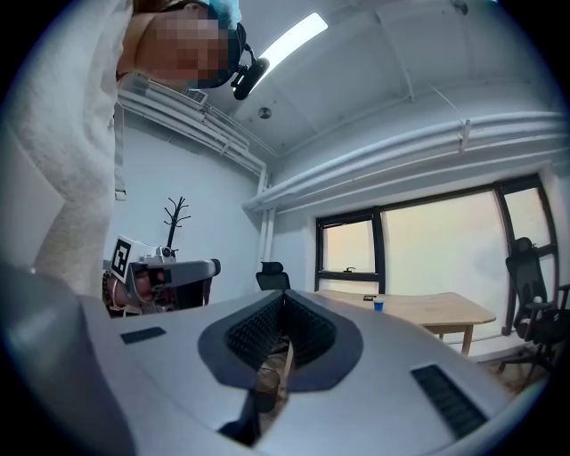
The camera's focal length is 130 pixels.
Question: What is the direct line distance between the small blue cup at (x=378, y=305) and point (x=378, y=286) in m?
Answer: 0.87 m

Question: please estimate depth for the small blue cup at (x=378, y=305)
Measure in m.
Answer: 0.67 m

Question: Ranking point (x=378, y=286) and point (x=318, y=117) by distance from the camera, which comes out farther?
Answer: point (x=318, y=117)

Question: how far away is point (x=222, y=219) from the camera in this shot
Measure in m.
Answer: 2.17 m

Question: Is it point (x=325, y=186) or point (x=217, y=250) that's farther from the camera?
Answer: point (x=217, y=250)

Question: Compared with point (x=211, y=274), is point (x=195, y=164) closer to the camera?
Answer: nope

Question: How far does point (x=222, y=219) sit from point (x=211, y=274) in m?
Answer: 2.20 m

